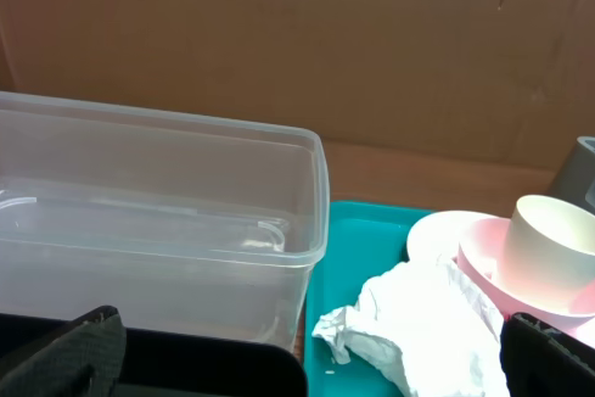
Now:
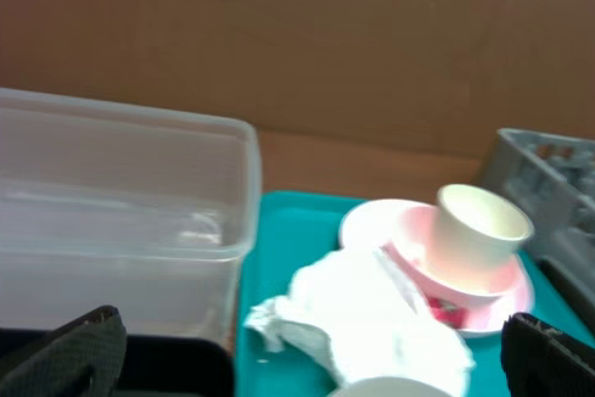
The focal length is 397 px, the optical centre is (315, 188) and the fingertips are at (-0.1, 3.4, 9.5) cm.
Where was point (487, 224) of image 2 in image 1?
[572, 238]
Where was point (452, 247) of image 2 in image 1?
[529, 262]
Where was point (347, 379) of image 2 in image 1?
out of view
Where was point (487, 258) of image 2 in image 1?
[571, 275]
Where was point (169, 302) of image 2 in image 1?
[239, 307]
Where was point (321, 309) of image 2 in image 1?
[391, 321]
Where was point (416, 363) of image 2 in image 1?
[494, 384]
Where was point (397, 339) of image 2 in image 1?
[474, 356]
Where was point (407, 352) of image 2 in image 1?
[484, 371]
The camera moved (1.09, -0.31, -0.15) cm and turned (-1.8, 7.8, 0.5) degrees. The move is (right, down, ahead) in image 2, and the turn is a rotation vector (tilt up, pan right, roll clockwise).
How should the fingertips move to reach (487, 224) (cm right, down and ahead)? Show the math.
Same point in image 1: (572, 238)
Lens distortion: small, but the point shifts too little to triangulate reliably
Depth ≈ 32.0 cm
Right of the camera = (x - centre x) × depth / focal length = (487 - 315) × 32.0 / 397 = 13.9 cm
Down from the camera = (y - centre y) × depth / focal length = (224 - 188) × 32.0 / 397 = 2.9 cm
From the fingertips = (right, down, depth) - fingertips = (13.9, 2.9, 32.0) - (-0.1, 3.4, 9.5) = (14.0, -0.5, 22.5) cm
Is that point where the fingertips would close? no
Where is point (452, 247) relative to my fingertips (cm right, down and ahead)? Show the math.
Same point in image 1: (529, 262)
Lens distortion: small, but the point shifts too little to triangulate reliably
Depth ≈ 32.7 cm
Right of the camera = (x - centre x) × depth / focal length = (452 - 315) × 32.7 / 397 = 11.3 cm
Down from the camera = (y - centre y) × depth / focal length = (247 - 188) × 32.7 / 397 = 4.9 cm
From the fingertips = (right, down, depth) - fingertips = (11.3, 4.9, 32.7) - (-0.1, 3.4, 9.5) = (11.4, 1.5, 23.2) cm
Is that point where the fingertips would close? no
